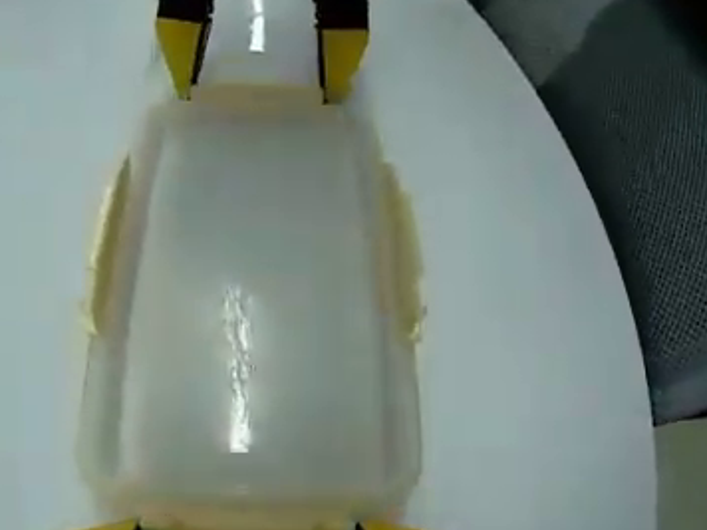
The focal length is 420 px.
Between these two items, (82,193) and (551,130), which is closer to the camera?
(82,193)

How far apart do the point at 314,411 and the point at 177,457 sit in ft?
0.151

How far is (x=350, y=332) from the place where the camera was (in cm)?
14.4

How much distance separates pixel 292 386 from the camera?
0.428 ft

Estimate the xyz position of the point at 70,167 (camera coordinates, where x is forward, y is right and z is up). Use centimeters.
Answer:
(15.6, -12.3, 4.9)

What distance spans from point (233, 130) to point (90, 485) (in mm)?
157

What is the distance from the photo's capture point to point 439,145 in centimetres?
20.4

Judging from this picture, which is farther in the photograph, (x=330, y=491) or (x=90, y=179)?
(x=90, y=179)

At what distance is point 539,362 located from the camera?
0.515 feet

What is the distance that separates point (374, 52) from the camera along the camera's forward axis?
23.9 cm

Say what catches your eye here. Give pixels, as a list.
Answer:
- clear plastic container (251, 326)

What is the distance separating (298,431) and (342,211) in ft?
0.286

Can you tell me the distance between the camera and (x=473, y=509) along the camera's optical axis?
0.123 m

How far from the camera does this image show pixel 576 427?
0.483 ft

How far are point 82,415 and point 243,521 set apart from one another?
0.209 ft

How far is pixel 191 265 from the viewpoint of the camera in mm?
144

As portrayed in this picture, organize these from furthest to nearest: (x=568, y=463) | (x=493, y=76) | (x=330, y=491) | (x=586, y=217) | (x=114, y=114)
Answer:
(x=493, y=76) → (x=586, y=217) → (x=114, y=114) → (x=568, y=463) → (x=330, y=491)

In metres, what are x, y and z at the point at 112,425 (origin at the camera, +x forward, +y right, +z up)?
(0.110, -0.076, -0.050)
